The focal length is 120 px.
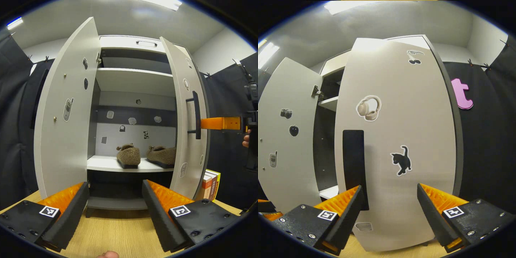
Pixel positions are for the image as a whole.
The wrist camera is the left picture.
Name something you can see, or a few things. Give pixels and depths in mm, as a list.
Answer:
- cabinet shelf (105, 164): 442 mm

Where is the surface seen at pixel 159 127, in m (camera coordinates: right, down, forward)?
(0.198, -0.010, 0.719)

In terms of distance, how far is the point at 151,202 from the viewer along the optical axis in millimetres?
98

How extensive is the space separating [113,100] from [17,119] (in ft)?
2.779

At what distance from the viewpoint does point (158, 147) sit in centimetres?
49.4

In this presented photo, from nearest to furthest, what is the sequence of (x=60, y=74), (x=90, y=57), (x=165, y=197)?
(x=165, y=197) < (x=60, y=74) < (x=90, y=57)

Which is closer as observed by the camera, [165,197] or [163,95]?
[165,197]

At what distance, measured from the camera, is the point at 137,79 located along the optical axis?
552 millimetres

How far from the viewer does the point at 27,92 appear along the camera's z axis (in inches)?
27.87

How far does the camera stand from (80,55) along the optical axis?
0.233m

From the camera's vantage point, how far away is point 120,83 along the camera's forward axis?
598mm

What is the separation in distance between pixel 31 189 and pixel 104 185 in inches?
31.83

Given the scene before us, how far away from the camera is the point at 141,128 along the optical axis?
2.318 ft

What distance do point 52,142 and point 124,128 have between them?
1.787ft

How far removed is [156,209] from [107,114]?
65.9 centimetres

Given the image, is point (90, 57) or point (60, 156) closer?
point (60, 156)

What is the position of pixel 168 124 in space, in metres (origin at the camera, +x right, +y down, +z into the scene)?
(0.260, -0.037, 0.727)

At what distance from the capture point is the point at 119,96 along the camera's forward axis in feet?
2.317
